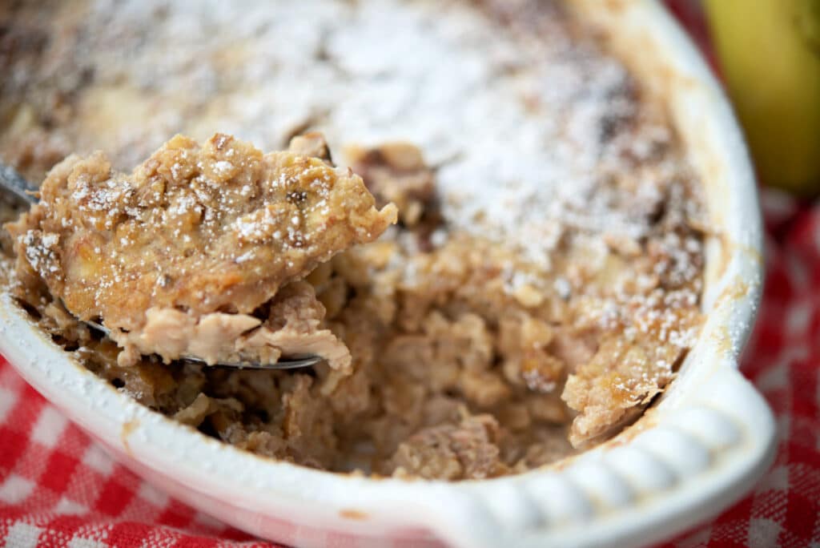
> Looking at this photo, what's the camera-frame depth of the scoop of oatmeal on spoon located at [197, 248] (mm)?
296 mm.
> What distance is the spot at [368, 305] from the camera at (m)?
0.351 m.
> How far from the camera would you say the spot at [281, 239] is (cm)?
29.4 cm.
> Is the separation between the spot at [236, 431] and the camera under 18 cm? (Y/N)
N.
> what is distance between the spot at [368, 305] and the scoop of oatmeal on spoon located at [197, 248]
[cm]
6.9 cm.
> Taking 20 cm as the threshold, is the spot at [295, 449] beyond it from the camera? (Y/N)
Y.
